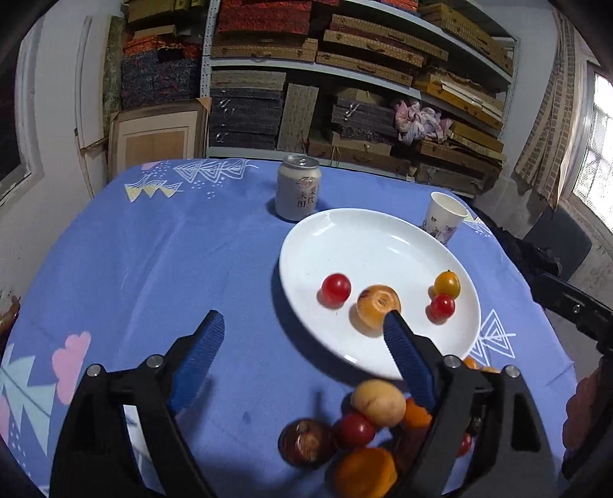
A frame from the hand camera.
Quick one: depth of point (158, 125)? Use a full sentence.
The camera sees point (158, 125) at a depth of 36.7 in.
Let me know the depth of point (253, 85). Use a full sentence.
The depth of point (253, 85) is 38.3 in.
Estimate the camera's range to point (136, 356). Use a full sentence.
From the lens, point (136, 356) is about 6.4 in away.
Work out whether point (169, 286) or point (324, 72) is the more distant one. Use a full sentence.
Out of point (169, 286) and point (324, 72), the one further from the camera is point (324, 72).
Say whether point (287, 56) is located less than 60 in from the camera that shot this.
yes
